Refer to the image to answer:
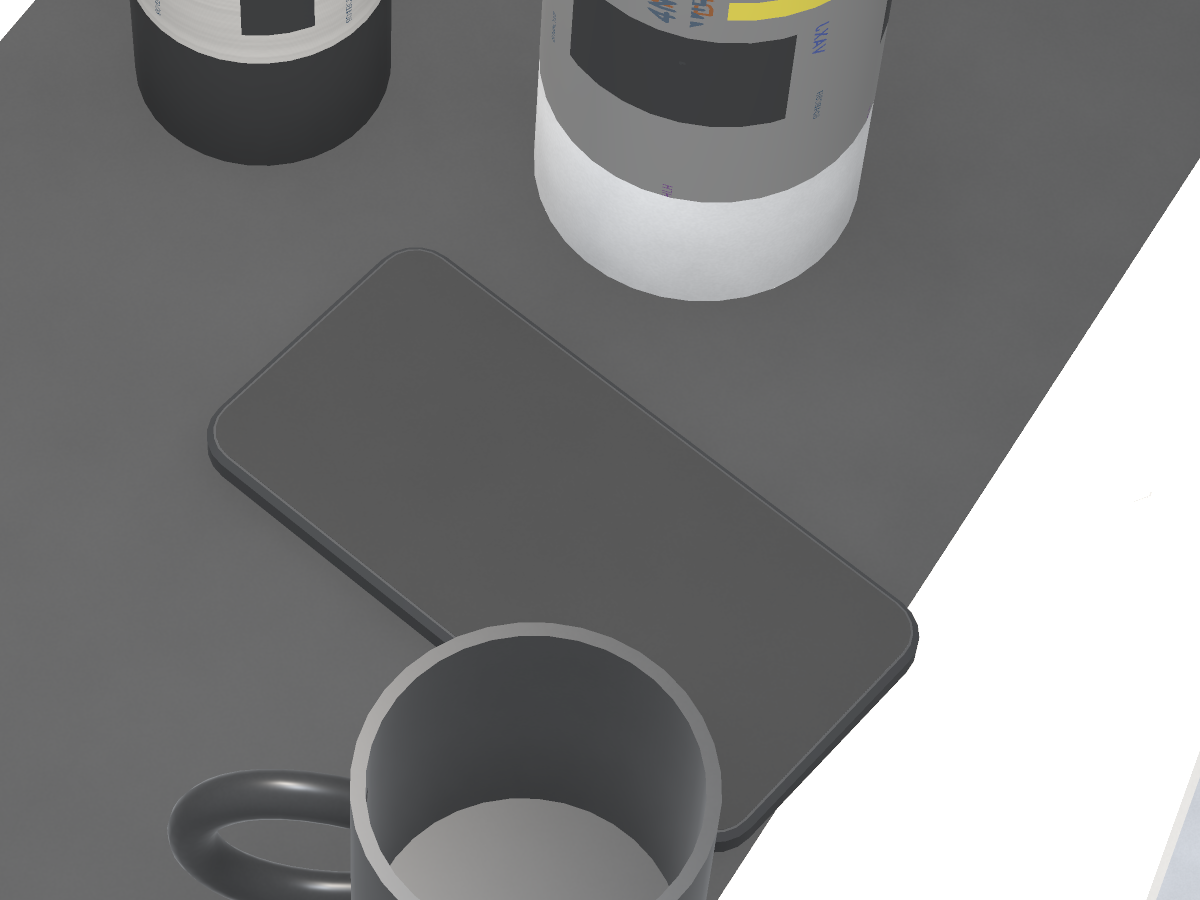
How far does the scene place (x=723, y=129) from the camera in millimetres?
902

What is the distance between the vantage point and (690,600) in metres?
0.910

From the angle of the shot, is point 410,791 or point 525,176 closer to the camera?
point 410,791

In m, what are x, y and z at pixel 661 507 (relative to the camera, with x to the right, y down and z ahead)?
(0.013, 0.013, 0.922)

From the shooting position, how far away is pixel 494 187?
97.3 centimetres

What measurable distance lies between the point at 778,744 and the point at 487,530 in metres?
0.080

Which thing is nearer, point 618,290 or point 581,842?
point 581,842

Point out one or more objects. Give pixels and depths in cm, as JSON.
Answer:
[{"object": "mug", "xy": [491, 784], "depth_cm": 88.1}]

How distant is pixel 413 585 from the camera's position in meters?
0.909

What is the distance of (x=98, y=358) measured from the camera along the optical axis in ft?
3.099

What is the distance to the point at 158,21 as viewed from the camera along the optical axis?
0.941 meters

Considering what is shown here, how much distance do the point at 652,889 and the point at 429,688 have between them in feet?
0.264

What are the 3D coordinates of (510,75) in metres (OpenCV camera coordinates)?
(-0.021, -0.088, 0.990)

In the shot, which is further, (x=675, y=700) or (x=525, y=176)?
(x=525, y=176)

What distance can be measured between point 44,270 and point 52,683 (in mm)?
106

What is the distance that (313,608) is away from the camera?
0.914 m

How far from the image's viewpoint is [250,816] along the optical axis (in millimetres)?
819

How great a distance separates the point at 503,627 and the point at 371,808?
1.80 inches
